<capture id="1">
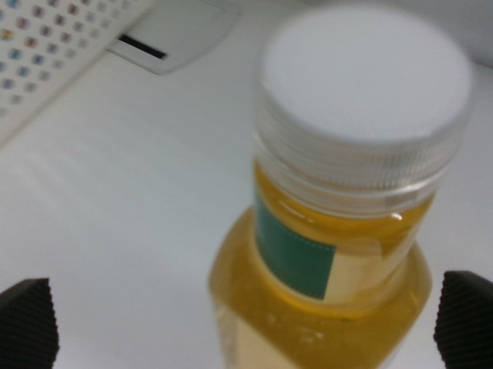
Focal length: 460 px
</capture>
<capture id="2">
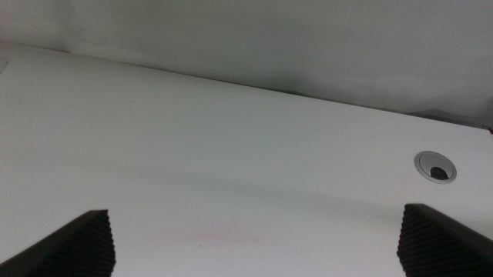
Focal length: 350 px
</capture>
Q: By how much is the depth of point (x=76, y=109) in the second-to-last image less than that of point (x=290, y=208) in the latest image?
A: 2 in.
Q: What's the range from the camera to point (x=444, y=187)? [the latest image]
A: 18 in.
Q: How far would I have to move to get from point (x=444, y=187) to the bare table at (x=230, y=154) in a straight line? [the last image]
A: 11 in.
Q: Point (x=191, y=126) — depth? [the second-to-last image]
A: 14 in.
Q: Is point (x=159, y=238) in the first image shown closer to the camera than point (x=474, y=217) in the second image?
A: Yes.
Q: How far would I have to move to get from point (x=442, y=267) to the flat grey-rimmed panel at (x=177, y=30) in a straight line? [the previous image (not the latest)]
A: 11 in.
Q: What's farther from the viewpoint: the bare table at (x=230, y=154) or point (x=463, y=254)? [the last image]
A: The bare table at (x=230, y=154).
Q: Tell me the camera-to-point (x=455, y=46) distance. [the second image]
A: 20 in.
